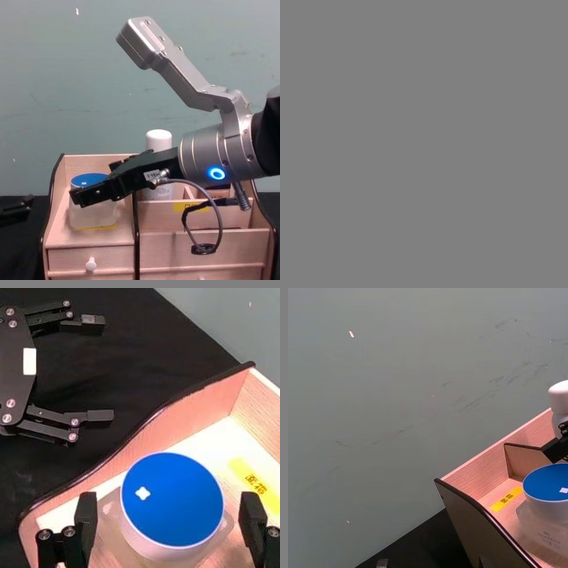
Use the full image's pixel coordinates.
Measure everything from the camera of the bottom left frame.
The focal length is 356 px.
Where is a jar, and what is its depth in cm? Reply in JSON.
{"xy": [172, 500], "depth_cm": 17.8}
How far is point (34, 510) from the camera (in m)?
0.21
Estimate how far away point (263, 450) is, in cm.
27.9
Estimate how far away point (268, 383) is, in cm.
26.0
